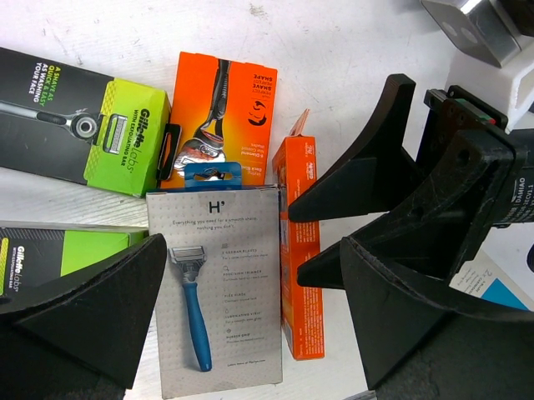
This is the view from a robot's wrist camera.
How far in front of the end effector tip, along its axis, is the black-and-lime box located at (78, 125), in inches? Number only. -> 5.5
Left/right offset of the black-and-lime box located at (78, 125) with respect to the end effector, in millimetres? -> left: 153
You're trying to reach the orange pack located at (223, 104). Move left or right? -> left
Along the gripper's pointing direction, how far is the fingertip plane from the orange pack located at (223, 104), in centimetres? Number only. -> 19.9
